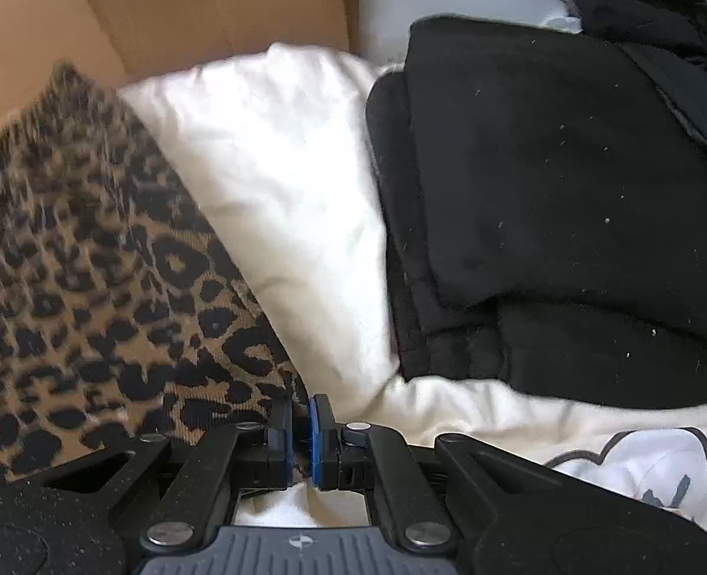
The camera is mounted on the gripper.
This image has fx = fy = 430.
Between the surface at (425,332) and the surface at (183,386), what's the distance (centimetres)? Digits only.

11.6

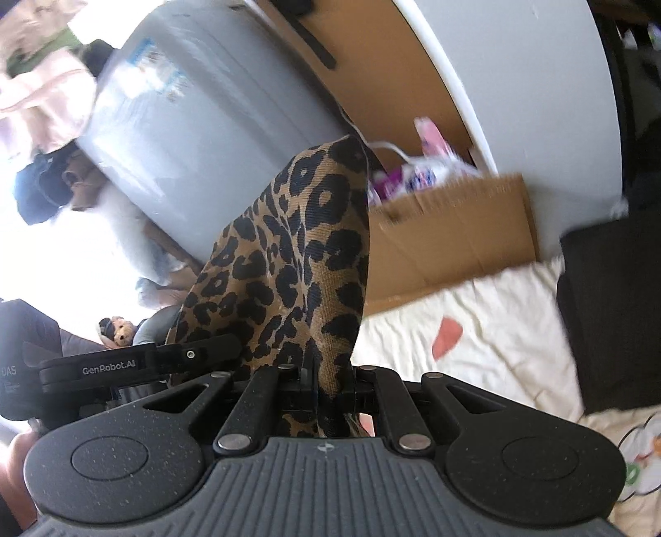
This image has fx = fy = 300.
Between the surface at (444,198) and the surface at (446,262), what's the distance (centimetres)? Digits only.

11.5

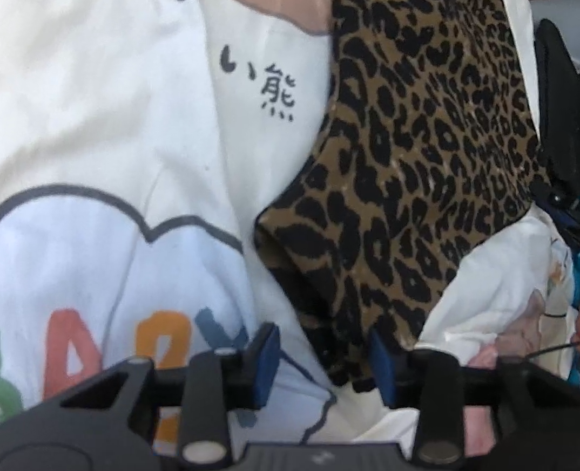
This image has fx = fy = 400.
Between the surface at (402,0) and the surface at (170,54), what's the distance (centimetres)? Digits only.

15.8

